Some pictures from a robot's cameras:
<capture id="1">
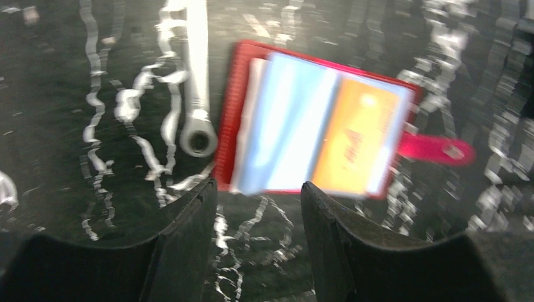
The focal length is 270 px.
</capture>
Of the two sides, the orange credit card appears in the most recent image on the right.
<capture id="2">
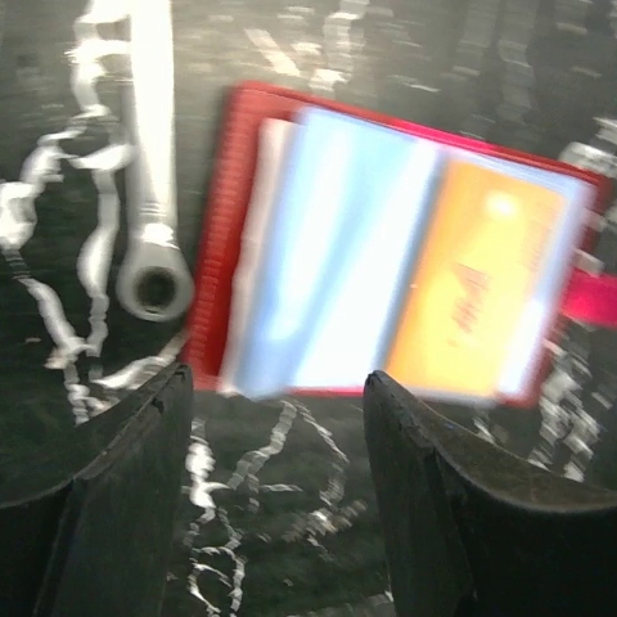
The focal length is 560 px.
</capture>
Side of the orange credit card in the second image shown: right.
